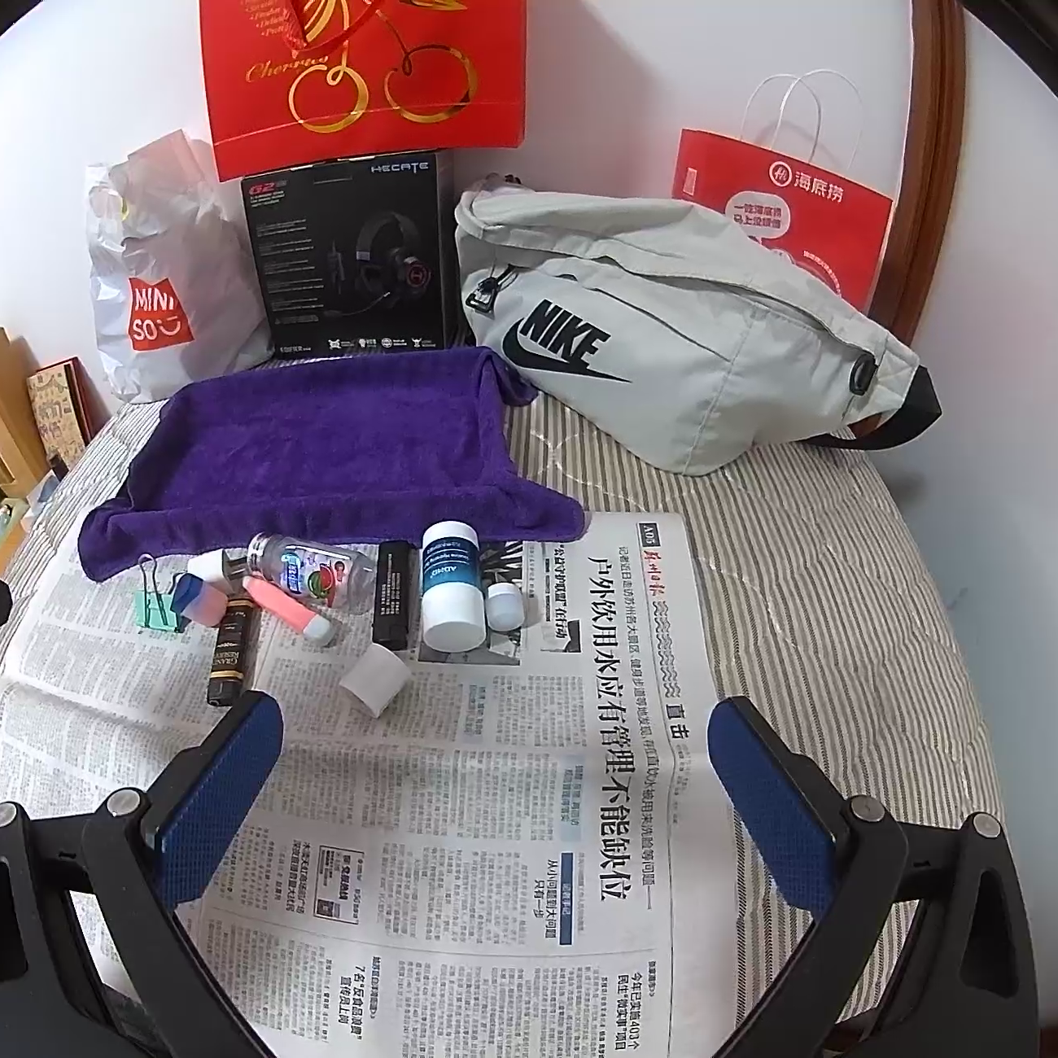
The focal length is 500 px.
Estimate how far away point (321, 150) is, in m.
0.34
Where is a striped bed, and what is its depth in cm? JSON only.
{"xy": [837, 587], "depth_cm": 32.2}
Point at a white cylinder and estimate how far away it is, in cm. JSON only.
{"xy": [374, 680], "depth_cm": 25.4}
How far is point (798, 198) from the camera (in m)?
0.33
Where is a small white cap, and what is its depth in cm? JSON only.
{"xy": [504, 605], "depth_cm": 29.5}
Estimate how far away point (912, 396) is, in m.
0.32
